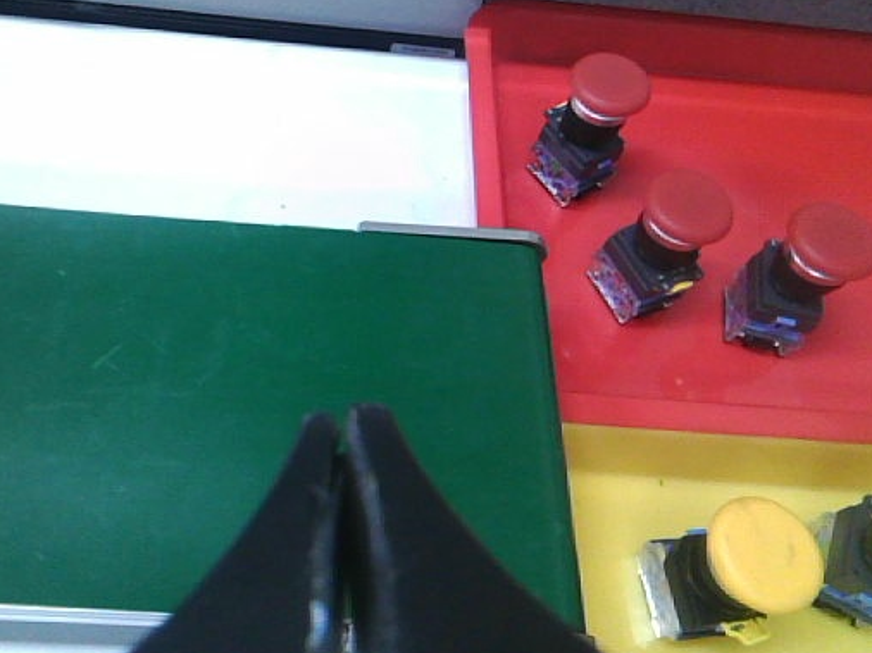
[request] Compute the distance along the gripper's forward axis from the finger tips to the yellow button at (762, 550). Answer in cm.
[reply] 13.3
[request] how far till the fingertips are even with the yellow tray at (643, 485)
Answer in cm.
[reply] 21.4
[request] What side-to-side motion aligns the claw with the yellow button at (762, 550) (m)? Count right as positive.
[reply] 0.137
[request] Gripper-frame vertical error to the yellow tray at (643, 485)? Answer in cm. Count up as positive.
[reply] -15.6
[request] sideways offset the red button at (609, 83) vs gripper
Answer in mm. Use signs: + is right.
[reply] 120
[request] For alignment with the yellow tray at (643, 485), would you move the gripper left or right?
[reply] right
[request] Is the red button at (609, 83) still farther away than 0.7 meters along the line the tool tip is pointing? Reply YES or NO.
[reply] NO
